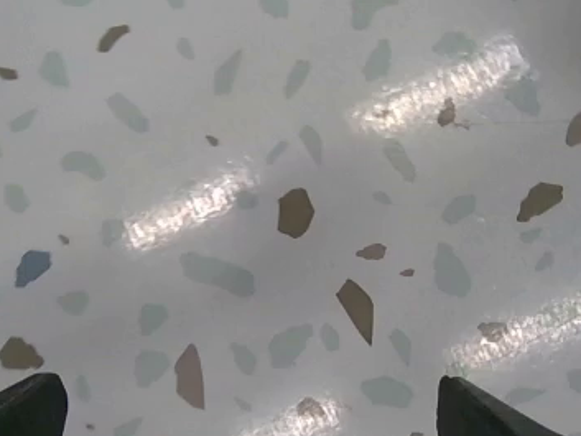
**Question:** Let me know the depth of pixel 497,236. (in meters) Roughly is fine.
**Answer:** 0.24 meters.

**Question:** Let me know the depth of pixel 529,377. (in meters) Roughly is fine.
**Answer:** 0.25 meters.

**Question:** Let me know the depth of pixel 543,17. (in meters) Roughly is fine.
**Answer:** 0.24 meters.

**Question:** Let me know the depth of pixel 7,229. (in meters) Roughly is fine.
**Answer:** 0.26 meters.

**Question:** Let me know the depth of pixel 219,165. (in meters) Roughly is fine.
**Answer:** 0.25 meters.

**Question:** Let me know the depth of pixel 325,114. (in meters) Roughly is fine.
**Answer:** 0.25 meters.

